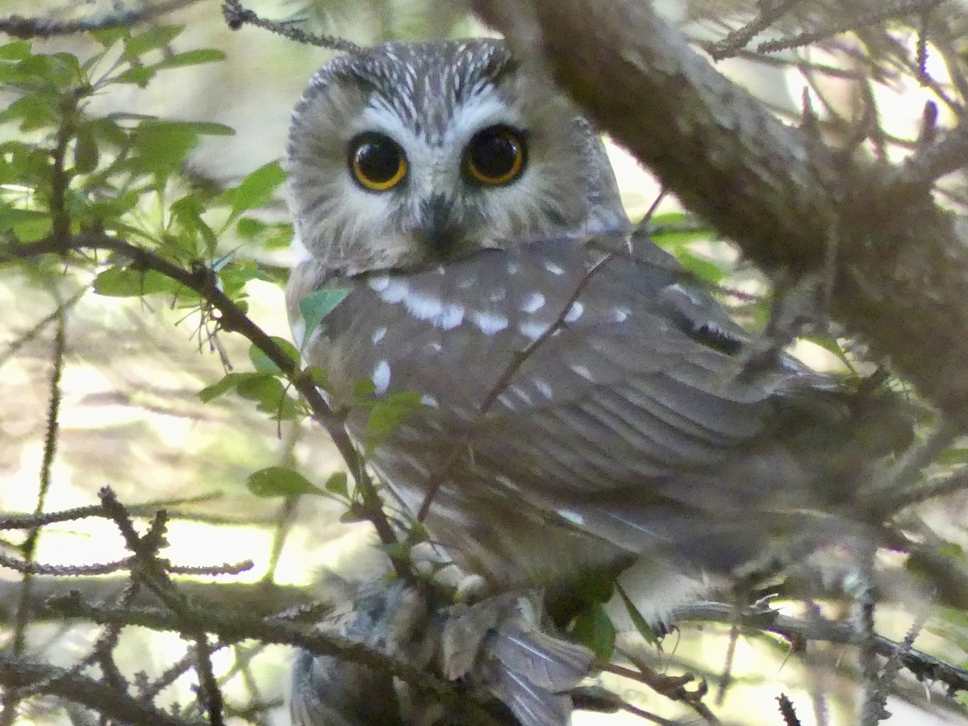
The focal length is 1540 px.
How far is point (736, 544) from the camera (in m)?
0.336
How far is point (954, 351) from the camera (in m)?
0.353
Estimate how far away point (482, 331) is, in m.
0.399
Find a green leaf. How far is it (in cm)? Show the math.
Location: (279, 483)
Edge pixels: (246, 480), (321, 490)
Size in pixels = √((321 − 246)² + (490 − 480)²) = 76 px
Physical size ≈ 1.5 cm
Depth = focal length × physical size ÷ size in pixels = 1540 × 1.5 ÷ 76 = 30.4 cm
